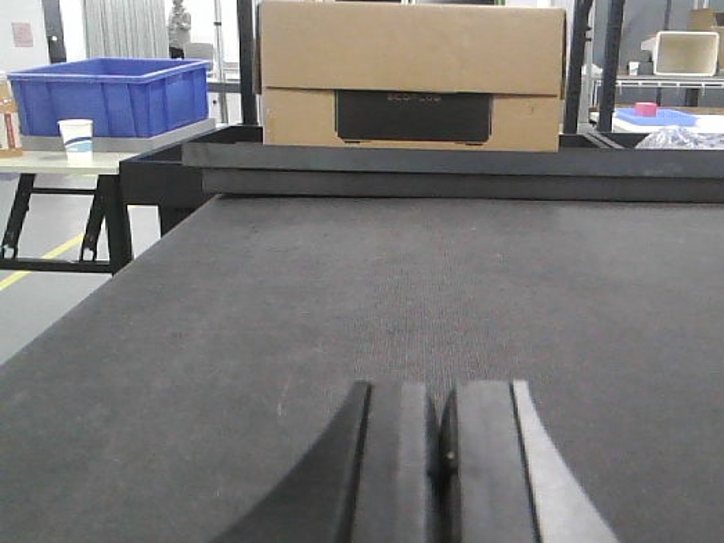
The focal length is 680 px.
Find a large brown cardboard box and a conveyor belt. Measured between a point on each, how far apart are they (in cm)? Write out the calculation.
Large brown cardboard box: at (364, 75), depth ≈ 100.6 cm
Conveyor belt: at (697, 346), depth ≈ 56.5 cm
Gap in the image plane ≈ 45.2 cm
Depth gap = 100.6 − 56.5 = 44.1 cm
Total distance = √(gap in the image plane² + depth gap²) = √(45.2² + 44.1²) = 63.1 cm
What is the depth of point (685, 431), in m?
0.445
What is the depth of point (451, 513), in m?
0.084
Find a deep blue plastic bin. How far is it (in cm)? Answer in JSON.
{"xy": [133, 97], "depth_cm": 152.2}
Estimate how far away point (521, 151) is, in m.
1.014
